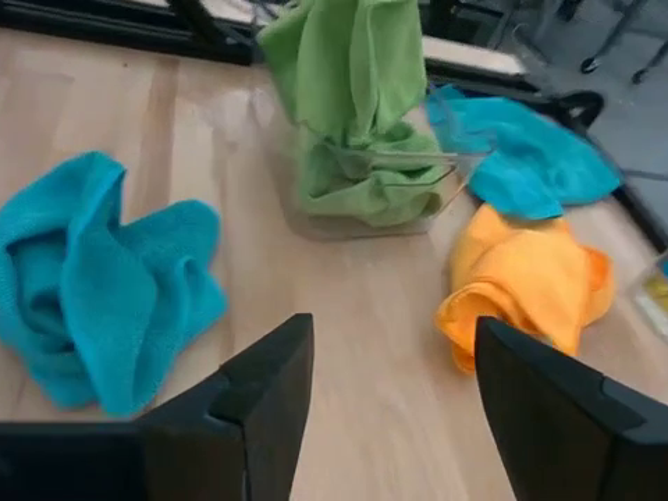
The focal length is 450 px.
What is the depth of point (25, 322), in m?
0.24
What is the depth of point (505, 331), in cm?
9.4
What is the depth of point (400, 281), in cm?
38.6
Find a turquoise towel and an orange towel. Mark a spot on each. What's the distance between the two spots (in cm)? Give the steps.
Turquoise towel: pixel (106, 294), depth ≈ 24.6 cm
Orange towel: pixel (533, 280), depth ≈ 34.4 cm
Gap across the image ≈ 27.3 cm
Depth gap = 34.4 - 24.6 = 9.8 cm
Distance = √(gap across the image² + depth gap²) = √(27.3² + 9.8²) = 29.0 cm
